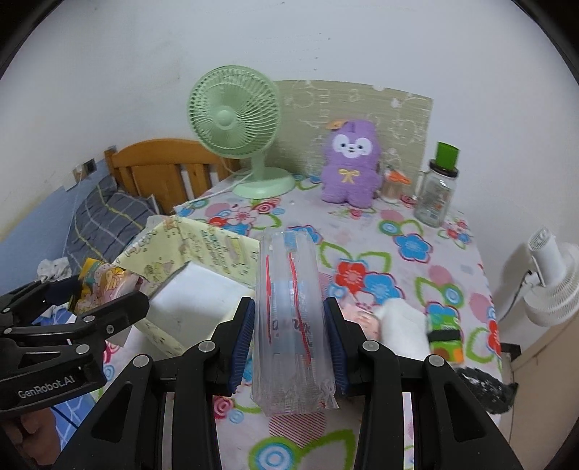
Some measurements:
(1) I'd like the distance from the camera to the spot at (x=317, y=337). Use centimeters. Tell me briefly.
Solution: Along the camera's viewing axis, the spot at (x=317, y=337) is 9.9 centimetres out.
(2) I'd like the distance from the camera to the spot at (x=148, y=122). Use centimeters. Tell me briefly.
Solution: Along the camera's viewing axis, the spot at (x=148, y=122) is 71.2 centimetres out.
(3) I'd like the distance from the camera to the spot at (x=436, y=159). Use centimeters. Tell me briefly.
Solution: Along the camera's viewing axis, the spot at (x=436, y=159) is 36.4 centimetres out.
